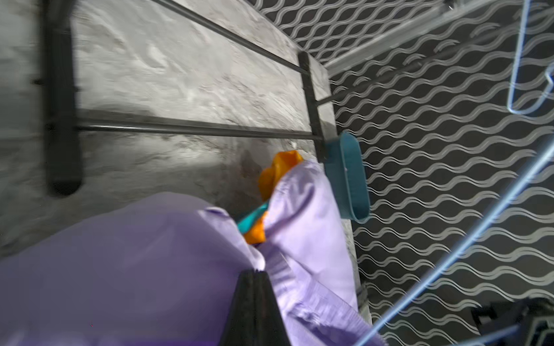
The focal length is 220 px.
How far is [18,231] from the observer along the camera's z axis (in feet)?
0.582

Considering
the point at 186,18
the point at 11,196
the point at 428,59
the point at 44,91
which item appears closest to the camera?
the point at 11,196

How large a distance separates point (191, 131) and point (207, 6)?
25.2 centimetres

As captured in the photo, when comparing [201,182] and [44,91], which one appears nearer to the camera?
[44,91]

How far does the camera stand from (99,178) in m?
0.229

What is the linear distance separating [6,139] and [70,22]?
0.120m

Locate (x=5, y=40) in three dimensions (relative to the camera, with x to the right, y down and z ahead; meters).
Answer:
(-0.258, -0.117, 0.179)

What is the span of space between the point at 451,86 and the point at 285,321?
754 millimetres

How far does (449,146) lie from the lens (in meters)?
0.665

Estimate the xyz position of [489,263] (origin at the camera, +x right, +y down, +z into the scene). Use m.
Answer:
(0.516, 0.207, 0.609)

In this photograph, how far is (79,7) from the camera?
0.229 m

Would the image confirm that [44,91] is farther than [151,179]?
No

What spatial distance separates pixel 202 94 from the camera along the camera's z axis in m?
0.358

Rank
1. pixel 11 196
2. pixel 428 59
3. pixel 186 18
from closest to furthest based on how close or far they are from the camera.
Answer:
pixel 11 196
pixel 186 18
pixel 428 59

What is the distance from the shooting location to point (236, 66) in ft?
1.429

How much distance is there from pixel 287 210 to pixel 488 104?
66.5 centimetres

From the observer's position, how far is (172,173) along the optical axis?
29.9 cm

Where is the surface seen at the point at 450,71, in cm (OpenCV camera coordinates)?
(49.5, -27.7, 67.2)

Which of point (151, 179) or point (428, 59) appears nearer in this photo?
point (151, 179)

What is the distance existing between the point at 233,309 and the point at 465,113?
801 millimetres

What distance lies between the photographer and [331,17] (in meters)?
0.650

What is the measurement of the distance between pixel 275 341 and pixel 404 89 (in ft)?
2.780

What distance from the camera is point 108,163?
0.238m
